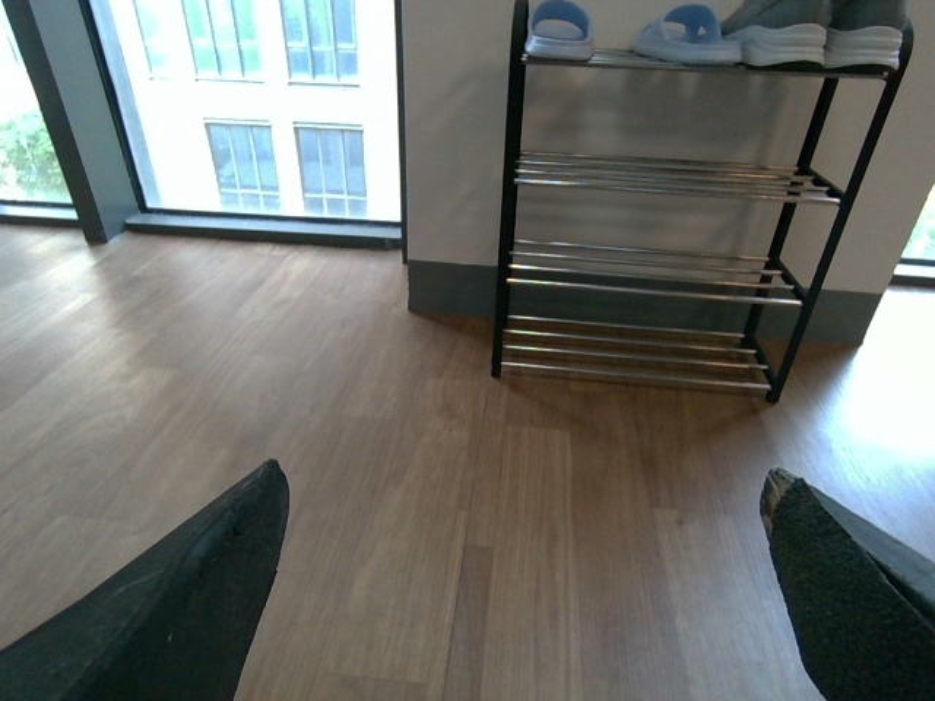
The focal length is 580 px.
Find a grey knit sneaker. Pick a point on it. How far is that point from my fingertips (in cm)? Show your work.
Where the fingertips would meet: pixel (516, 480), depth ≈ 10.2 cm
Grey knit sneaker: pixel (777, 32), depth ≈ 70.2 cm
Ahead = object depth − fingertip depth = 70.2 − 10.2 = 60.0 cm
Right of the fingertips ≈ 37.1 cm
Down from the fingertips ≈ -41.7 cm
Total distance = √(ahead² + right² + down²) = √(60.0² + 37.1² + (-41.7)²) = 81.9 cm
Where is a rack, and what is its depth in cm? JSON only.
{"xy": [735, 361], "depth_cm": 106.6}
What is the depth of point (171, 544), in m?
0.074
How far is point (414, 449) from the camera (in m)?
0.872
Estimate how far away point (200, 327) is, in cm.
117.5
